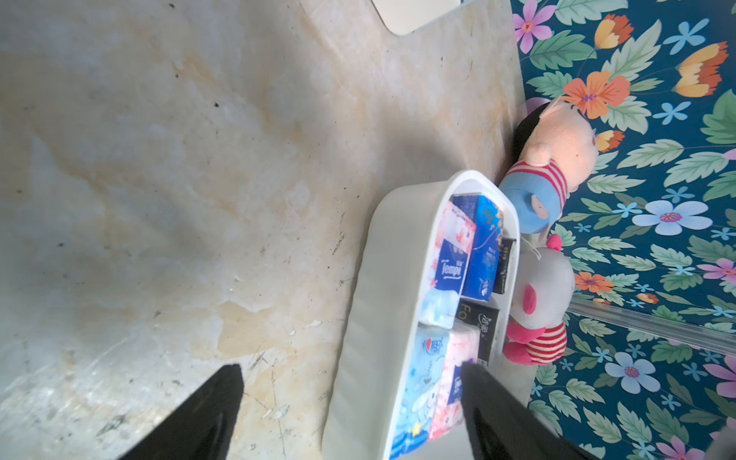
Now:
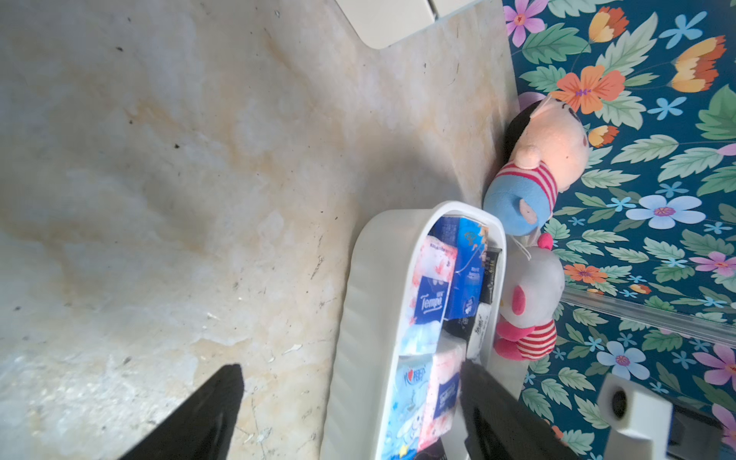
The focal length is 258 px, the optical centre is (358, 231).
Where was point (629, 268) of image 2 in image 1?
[636, 276]
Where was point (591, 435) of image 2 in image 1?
[602, 449]
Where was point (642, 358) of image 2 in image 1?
[651, 369]
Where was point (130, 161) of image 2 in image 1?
[173, 113]
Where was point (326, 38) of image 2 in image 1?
[355, 21]
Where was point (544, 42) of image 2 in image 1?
[551, 48]
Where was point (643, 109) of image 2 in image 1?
[648, 114]
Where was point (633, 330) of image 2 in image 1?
[641, 341]
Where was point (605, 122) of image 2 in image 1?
[611, 127]
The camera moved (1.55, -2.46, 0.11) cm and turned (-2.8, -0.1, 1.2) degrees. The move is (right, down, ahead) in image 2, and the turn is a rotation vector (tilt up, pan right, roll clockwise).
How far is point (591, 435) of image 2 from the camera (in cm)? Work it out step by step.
Match in image 1: (602, 449)
Lens distortion: small, but non-square pixels can throw off triangulation
Depth ≈ 60.9 cm
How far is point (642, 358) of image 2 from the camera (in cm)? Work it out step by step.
Match in image 1: (651, 369)
Lens distortion: small, but non-square pixels can throw off triangulation
Depth ≈ 63.2 cm
